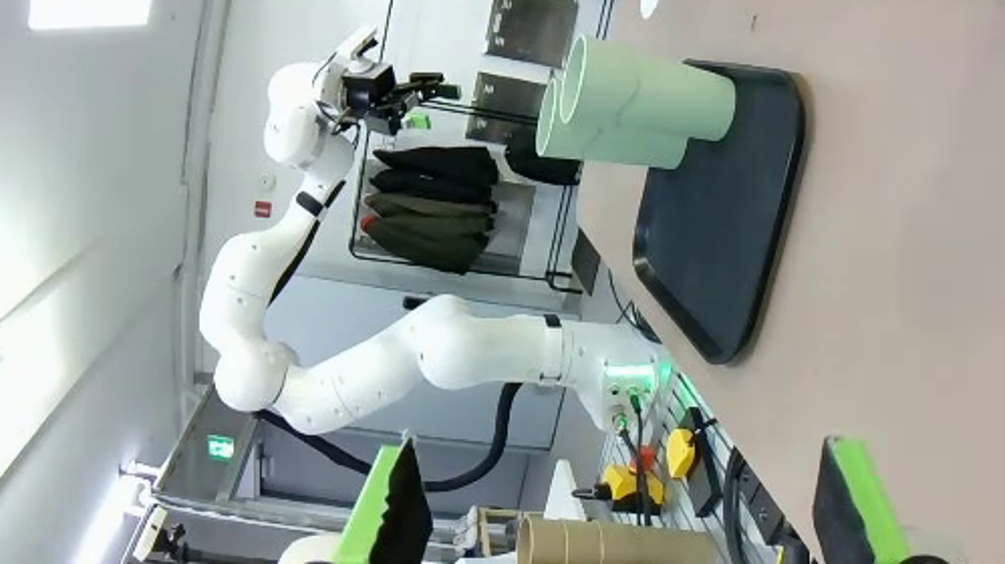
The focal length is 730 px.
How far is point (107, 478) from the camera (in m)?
3.074
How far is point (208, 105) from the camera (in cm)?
390.8
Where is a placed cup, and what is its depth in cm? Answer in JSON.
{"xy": [619, 87], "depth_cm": 65.0}
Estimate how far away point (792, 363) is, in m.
0.537
